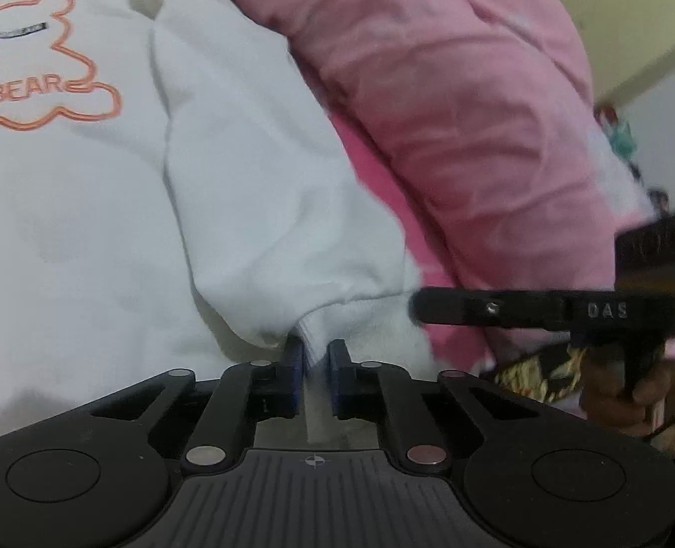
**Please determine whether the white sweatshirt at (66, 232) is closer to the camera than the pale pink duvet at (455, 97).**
Yes.

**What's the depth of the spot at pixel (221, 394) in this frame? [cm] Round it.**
8

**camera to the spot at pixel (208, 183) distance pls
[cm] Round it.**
20

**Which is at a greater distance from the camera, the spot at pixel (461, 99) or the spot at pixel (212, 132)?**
spot at pixel (461, 99)

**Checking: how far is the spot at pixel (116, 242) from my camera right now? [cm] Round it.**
16

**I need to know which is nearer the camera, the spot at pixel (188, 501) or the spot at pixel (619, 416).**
spot at pixel (188, 501)

